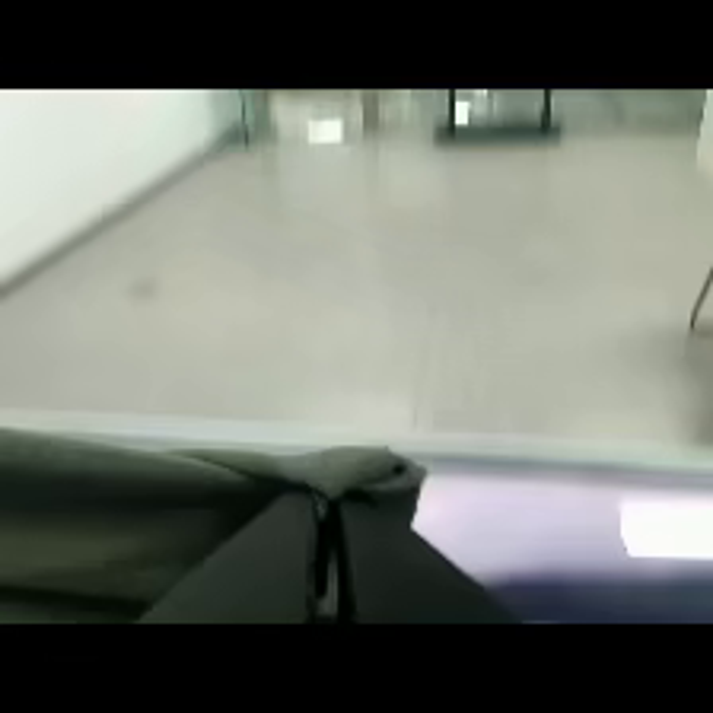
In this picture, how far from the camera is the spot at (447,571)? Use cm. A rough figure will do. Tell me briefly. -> The camera is 11 cm from the spot at (447,571).
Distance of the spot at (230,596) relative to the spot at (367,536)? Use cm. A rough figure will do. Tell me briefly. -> 3 cm
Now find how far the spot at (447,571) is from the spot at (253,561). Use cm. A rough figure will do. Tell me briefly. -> 3 cm
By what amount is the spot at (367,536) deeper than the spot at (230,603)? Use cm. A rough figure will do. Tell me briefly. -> It's 3 cm farther away.
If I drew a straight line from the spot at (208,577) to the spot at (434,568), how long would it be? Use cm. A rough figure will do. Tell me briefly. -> Just about 4 cm.
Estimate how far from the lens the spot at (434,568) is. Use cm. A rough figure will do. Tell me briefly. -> Depth: 12 cm.
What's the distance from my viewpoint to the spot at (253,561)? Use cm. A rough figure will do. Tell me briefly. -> The depth is 12 cm.
